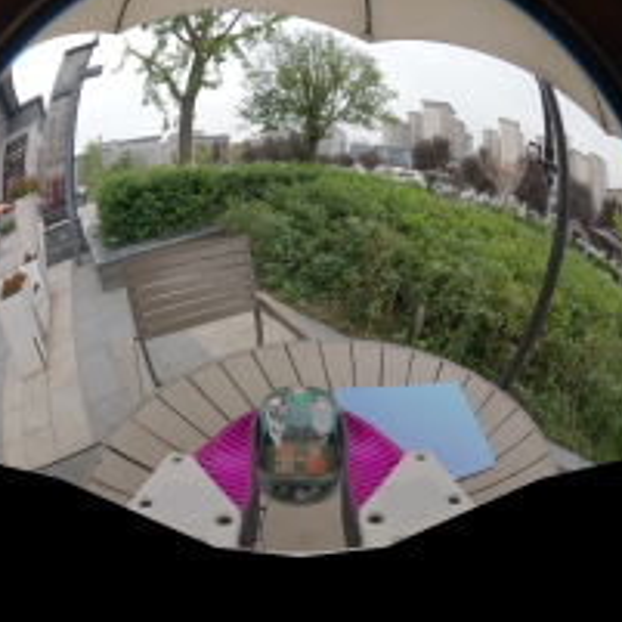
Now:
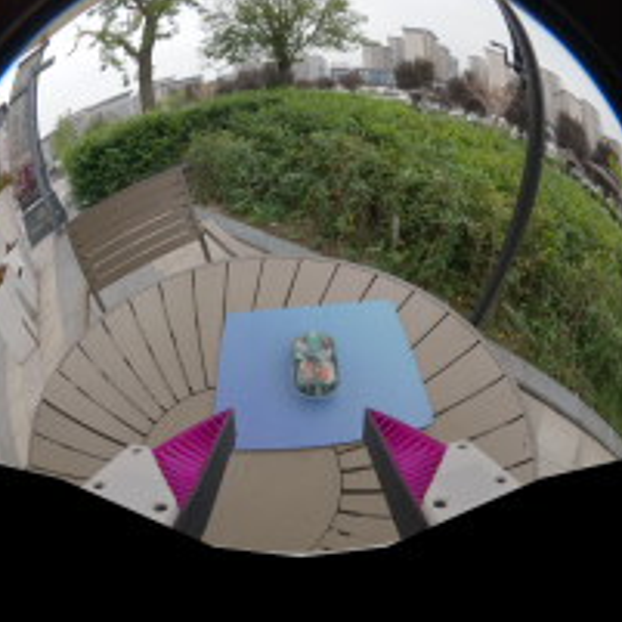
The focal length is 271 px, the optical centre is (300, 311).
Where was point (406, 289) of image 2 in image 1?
[463, 373]
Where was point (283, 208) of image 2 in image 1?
[312, 288]
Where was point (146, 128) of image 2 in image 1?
[185, 181]
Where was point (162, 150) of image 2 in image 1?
[196, 207]
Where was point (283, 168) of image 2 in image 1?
[315, 248]
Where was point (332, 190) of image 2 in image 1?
[364, 276]
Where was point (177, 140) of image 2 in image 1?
[211, 201]
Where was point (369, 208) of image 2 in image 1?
[397, 297]
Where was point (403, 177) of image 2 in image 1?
[432, 270]
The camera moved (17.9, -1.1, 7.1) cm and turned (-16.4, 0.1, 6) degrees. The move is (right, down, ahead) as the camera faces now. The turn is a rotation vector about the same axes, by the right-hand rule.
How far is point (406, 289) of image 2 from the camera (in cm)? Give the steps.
Same point in image 1: (463, 373)
Lens distortion: too large to triangulate
Depth by eye ~ 44.5 cm
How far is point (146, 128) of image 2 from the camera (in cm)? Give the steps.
Same point in image 1: (185, 181)
Lens distortion: too large to triangulate
Depth by eye ~ 217.7 cm
